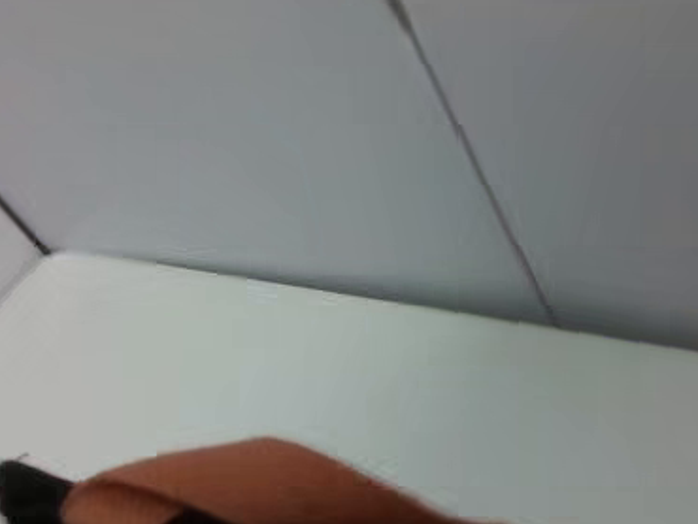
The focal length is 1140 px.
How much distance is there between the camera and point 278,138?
0.551 m

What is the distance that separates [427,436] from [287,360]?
0.112 meters

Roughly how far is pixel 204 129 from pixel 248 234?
8.7cm

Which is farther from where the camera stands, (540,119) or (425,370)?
(425,370)

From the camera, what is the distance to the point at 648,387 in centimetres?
48.7

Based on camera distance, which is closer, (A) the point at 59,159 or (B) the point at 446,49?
(B) the point at 446,49

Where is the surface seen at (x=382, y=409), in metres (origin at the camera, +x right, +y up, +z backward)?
(0.016, -0.072, -0.549)

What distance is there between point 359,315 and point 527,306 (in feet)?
0.313

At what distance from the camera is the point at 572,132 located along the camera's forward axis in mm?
436

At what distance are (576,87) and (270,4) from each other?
0.133 m

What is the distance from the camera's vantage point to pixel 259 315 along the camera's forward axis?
64.8cm

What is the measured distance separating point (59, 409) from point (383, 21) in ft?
1.116

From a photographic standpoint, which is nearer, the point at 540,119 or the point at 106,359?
the point at 540,119

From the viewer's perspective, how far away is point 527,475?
1.581 feet

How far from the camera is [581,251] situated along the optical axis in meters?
0.495

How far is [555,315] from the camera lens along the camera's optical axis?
556 millimetres

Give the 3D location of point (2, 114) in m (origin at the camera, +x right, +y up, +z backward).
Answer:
(-0.201, 0.085, -0.690)

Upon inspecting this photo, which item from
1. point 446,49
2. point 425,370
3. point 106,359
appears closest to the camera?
point 446,49

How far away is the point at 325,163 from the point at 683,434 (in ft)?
0.687

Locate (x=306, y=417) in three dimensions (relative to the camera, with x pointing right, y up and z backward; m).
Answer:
(-0.021, -0.078, -0.568)

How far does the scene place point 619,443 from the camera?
47.3 cm

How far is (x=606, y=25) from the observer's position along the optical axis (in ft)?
1.261

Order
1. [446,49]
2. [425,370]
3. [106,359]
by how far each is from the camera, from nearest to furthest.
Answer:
[446,49] < [425,370] < [106,359]
